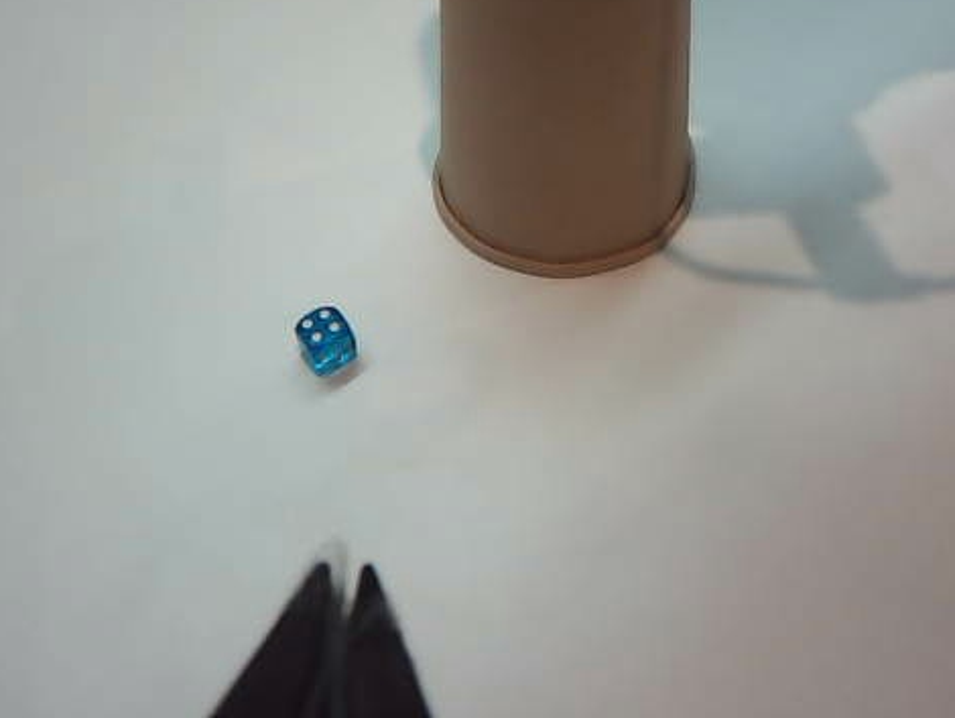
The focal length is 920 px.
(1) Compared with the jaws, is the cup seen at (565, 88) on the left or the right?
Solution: right
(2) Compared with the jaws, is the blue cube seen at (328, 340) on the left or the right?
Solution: left
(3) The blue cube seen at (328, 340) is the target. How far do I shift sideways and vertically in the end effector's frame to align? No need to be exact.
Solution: left 2 centimetres, down 5 centimetres
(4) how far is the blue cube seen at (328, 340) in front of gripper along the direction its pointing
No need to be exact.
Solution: 11 centimetres
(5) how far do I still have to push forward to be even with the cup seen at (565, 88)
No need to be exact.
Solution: 13 centimetres
